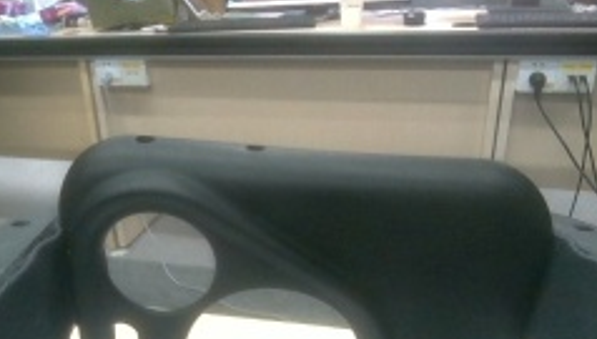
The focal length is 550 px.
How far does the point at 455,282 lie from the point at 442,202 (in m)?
0.014

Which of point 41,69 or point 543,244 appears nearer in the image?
point 543,244

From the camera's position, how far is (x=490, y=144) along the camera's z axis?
61.84 inches

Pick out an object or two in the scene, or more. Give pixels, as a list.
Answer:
- black phone case (299, 310)

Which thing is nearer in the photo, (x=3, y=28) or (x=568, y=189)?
(x=568, y=189)

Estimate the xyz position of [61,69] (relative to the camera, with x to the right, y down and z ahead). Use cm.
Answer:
(-73.3, -31.1, 163.2)

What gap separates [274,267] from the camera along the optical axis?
8.5 cm

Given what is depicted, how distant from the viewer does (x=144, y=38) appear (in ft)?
3.587

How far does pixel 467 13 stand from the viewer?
1688 millimetres

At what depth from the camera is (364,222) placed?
3.35 inches

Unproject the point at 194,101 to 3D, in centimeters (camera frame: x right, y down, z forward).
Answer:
(-31.6, -20.3, 163.2)

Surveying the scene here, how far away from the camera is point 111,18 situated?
5.405 ft

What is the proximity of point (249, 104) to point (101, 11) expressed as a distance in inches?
21.40

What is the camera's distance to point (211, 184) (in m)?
0.083

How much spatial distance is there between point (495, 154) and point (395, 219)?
1.573 metres

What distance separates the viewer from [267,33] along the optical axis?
3.633ft

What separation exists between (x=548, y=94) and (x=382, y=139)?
430 millimetres

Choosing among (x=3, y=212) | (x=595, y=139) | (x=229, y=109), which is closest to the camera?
(x=595, y=139)
